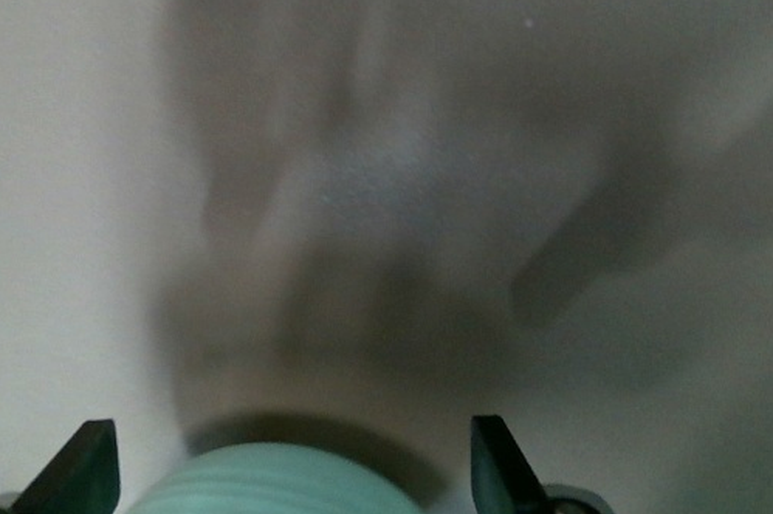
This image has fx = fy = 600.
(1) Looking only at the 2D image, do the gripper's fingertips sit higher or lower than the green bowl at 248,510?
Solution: Higher
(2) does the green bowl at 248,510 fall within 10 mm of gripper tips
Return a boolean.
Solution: False
